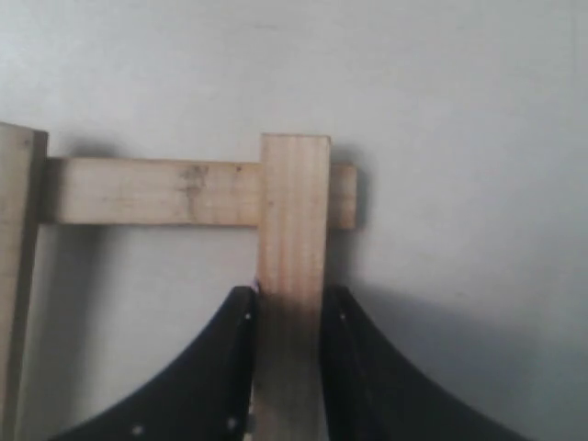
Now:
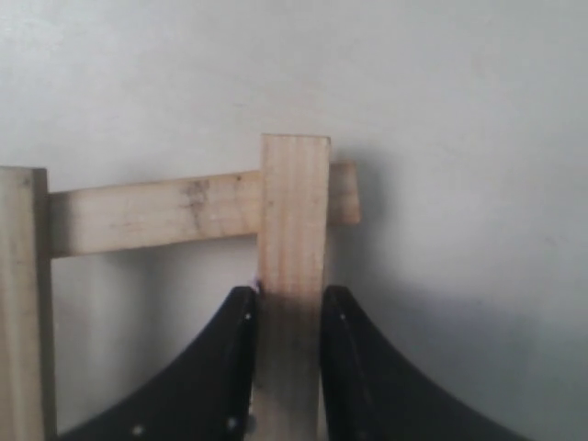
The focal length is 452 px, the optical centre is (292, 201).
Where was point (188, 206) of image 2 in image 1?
moved
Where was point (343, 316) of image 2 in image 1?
on the gripper
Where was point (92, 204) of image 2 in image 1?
moved
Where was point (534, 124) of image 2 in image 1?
out of view
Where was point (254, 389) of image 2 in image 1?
on the gripper
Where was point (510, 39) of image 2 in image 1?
out of view
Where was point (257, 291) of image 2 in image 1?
on the gripper
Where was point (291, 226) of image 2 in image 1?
moved
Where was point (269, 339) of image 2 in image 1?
on the gripper
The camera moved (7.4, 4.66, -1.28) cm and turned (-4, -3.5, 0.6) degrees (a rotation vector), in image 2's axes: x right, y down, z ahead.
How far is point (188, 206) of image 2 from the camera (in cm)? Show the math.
In image 1: it moved, so can't triangulate
Depth ≈ 11.0 cm
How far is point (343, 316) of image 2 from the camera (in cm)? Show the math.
In image 1: it moves with the camera, so can't triangulate
Depth ≈ 9.4 cm
